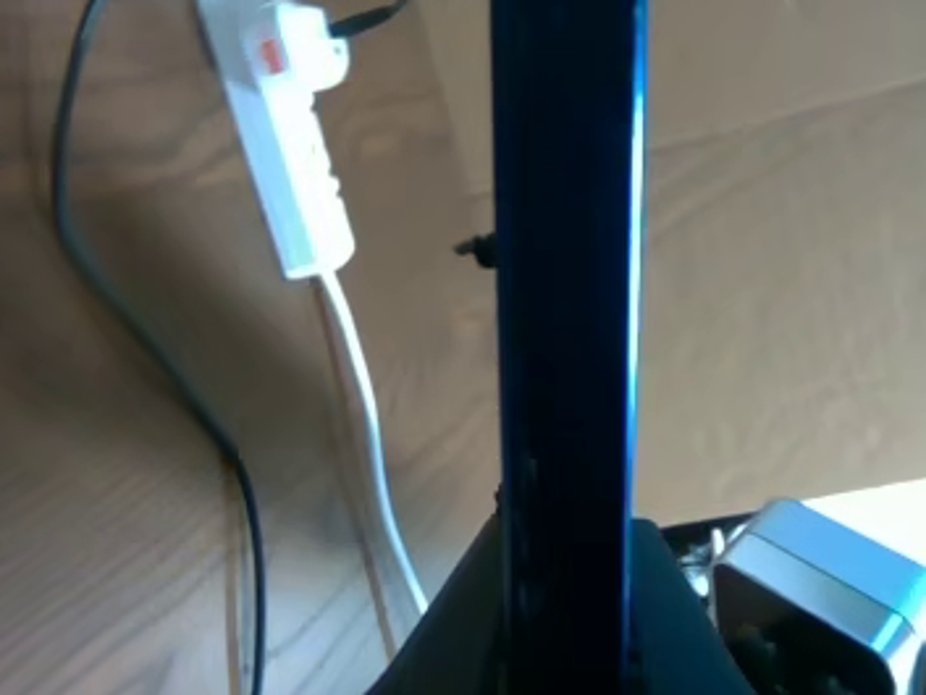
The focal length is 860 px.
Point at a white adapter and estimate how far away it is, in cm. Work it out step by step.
Pixel: (279, 59)
Endpoints: (231, 106), (348, 67)
Apparent size = sqrt((348 - 231)^2 + (106 - 67)^2) = 123 px
Physical size: about 6.9 cm
Distance = focal length * physical size / apparent size = 860 * 6.9 / 123 = 48.2 cm
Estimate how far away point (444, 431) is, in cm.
70.9
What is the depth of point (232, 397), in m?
0.422
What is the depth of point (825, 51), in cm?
85.9
